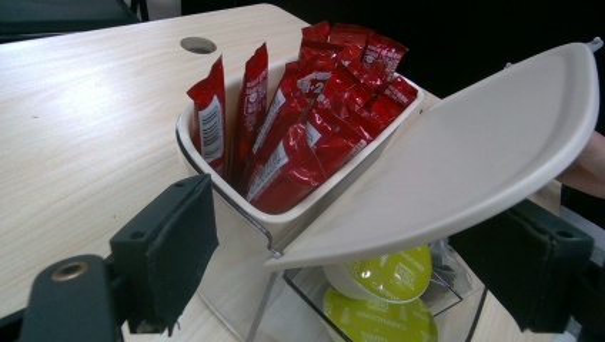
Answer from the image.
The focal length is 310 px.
Prompt: How far are the spot at pixel column 129, row 315 and the yellow-green capsules seen at column 388, row 274 from each other? A rough figure will do.
Response: 10 centimetres

Prompt: distance camera the red sachets seen at column 300, row 121
A rough figure will do.
Response: 13 centimetres

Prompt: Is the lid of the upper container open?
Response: Yes, the lid is open and the contents are visible.

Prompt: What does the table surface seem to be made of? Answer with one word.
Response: Wood

Prompt: Say which is more distant from the camera: the spot at pixel column 294, row 19 or the yellow-green capsules seen at column 388, row 274.
Response: the spot at pixel column 294, row 19

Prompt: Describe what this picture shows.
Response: Dark gripper fingers are in front of an open off-white container full of shiny red sachets on a light table, with round yellow-green lidded items below it.

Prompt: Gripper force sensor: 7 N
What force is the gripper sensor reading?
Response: It reads 7 N.

